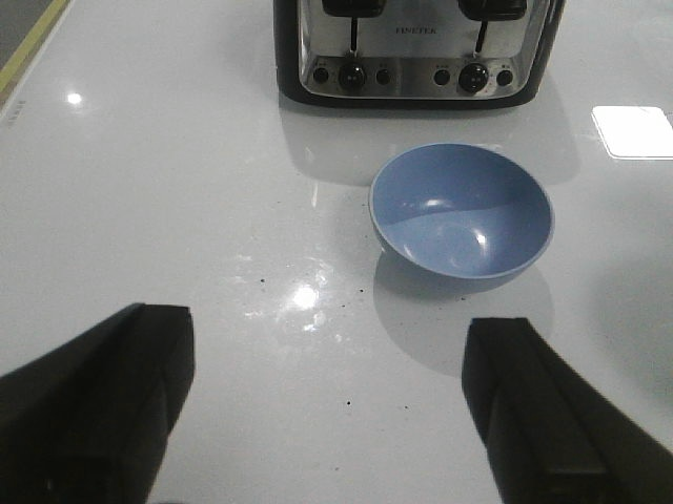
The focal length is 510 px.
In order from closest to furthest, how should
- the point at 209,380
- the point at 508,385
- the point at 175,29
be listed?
the point at 508,385 < the point at 209,380 < the point at 175,29

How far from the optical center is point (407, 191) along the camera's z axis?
17.22 inches

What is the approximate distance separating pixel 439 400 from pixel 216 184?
26.9cm

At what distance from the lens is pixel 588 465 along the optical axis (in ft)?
0.230

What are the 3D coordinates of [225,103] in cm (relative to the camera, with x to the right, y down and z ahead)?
(-11.8, -13.3, 54.7)

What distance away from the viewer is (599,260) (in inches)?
16.56

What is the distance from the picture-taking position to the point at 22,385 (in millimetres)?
76

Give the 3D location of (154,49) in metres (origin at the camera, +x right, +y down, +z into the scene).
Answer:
(-0.215, -0.210, 0.609)

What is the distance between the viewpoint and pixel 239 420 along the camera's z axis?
339mm

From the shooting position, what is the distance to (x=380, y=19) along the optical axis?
0.458 meters

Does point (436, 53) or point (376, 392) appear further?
point (436, 53)

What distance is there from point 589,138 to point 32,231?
0.519 metres

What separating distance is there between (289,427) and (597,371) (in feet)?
0.707

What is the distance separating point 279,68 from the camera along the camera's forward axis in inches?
20.04

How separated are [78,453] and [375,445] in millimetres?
286

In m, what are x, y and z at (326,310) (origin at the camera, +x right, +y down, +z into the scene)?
(-0.008, 0.062, 0.390)

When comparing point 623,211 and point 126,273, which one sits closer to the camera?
point 126,273

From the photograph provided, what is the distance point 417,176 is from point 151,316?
0.354 metres

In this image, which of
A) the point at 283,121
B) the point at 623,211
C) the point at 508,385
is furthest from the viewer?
the point at 283,121

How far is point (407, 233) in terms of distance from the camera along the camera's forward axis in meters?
0.432

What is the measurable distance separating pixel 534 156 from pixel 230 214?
11.46 inches

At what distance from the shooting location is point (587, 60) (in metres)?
0.597

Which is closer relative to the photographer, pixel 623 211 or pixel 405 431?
pixel 405 431
